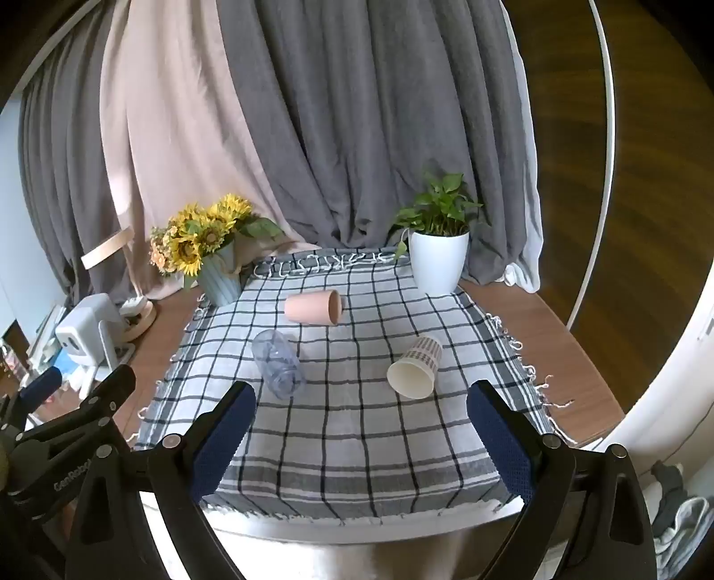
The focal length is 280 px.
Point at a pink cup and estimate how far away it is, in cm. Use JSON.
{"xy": [313, 307], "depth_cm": 54.0}
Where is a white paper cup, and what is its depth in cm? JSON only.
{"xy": [415, 368], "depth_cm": 38.3}
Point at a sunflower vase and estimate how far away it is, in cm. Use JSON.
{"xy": [210, 250], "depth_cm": 51.2}
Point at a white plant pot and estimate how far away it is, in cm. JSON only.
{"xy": [437, 263], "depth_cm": 57.4}
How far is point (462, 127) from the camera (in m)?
0.49
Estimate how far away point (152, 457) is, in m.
0.05
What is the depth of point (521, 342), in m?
0.48
